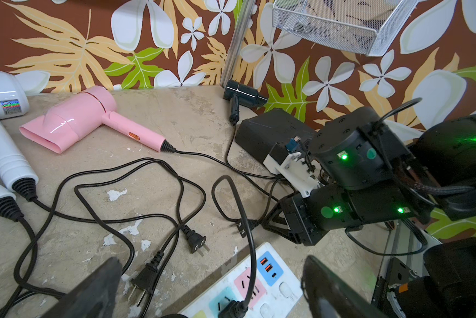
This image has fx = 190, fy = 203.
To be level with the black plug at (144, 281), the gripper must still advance 8 cm.
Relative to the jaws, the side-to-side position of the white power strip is 9 cm to the right.
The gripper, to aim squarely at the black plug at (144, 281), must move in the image down.
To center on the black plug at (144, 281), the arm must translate left.
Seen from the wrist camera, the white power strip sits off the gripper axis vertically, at 17 cm down.
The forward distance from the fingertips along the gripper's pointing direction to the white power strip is 9 cm.
